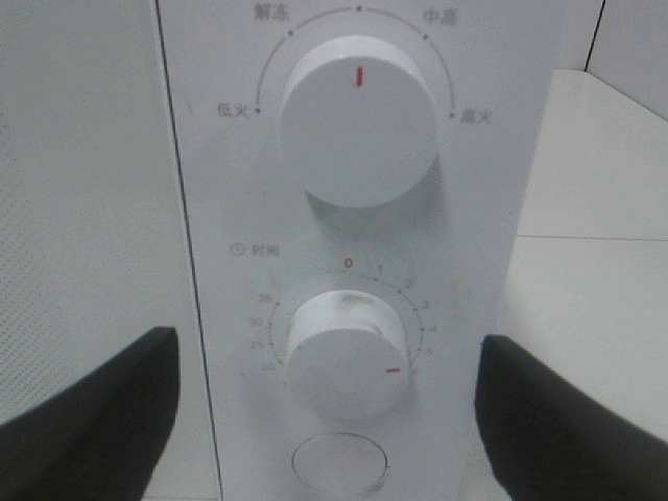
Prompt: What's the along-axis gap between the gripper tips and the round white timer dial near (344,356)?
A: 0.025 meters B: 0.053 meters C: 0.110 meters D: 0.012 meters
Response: A

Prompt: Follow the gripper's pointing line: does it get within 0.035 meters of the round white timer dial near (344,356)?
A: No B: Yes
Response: B

